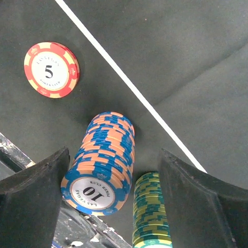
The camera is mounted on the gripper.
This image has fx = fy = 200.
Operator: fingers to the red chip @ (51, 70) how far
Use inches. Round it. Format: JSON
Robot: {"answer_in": 3}
